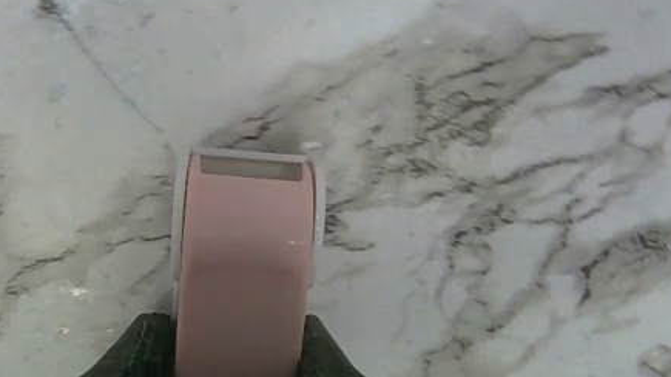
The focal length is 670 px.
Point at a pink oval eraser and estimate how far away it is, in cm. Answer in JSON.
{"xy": [246, 241], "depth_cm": 11.8}
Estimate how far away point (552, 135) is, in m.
0.142
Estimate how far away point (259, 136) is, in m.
0.139
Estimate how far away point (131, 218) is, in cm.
14.5
